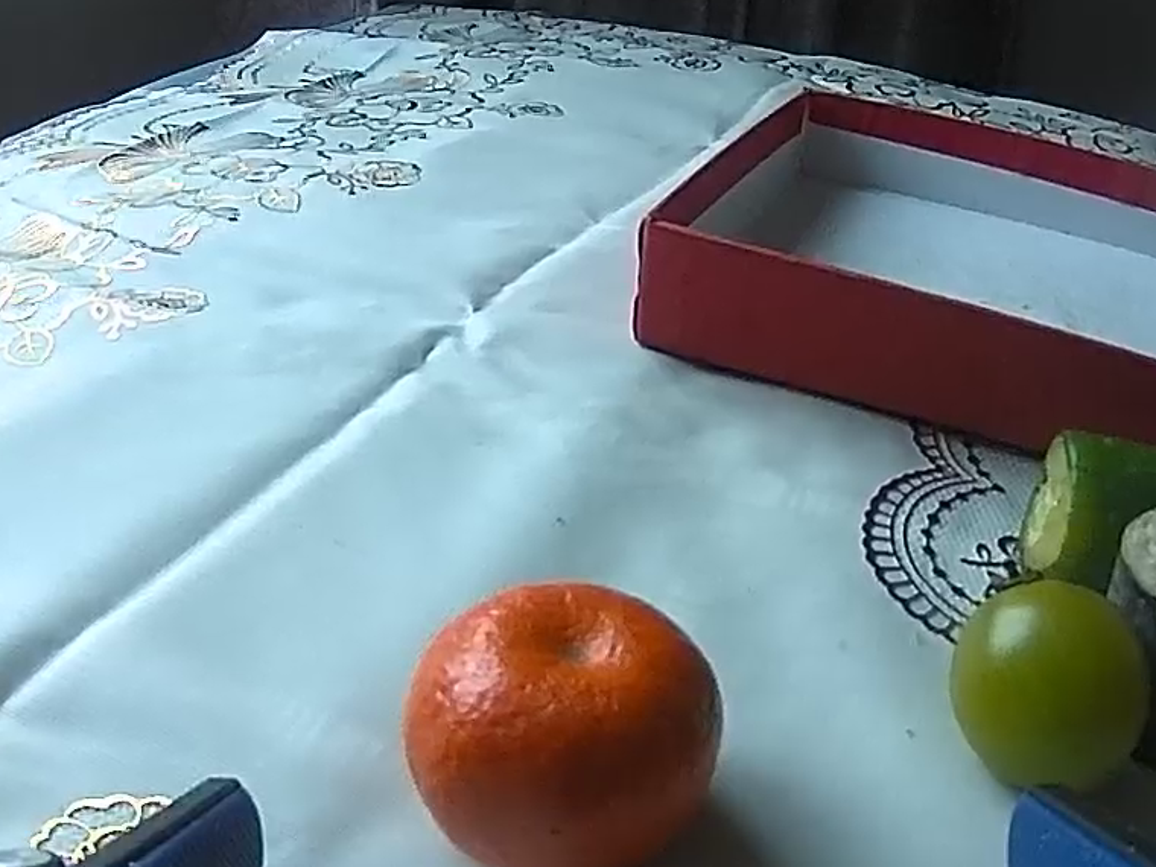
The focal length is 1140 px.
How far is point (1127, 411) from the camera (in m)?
0.245
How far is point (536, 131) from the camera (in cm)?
44.9
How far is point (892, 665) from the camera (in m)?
0.203
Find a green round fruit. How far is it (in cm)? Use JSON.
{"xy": [1045, 676], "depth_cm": 16.6}
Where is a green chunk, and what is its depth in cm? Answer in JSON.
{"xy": [1095, 482], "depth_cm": 21.1}
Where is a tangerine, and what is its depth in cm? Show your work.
Location: (563, 717)
Endpoints: (403, 733), (720, 733)
Apparent size = 720 - 403 = 317 px
True size ~ 4.3 cm
Depth = focal length * true size / apparent size = 1140 * 4.3 / 317 = 15.5 cm
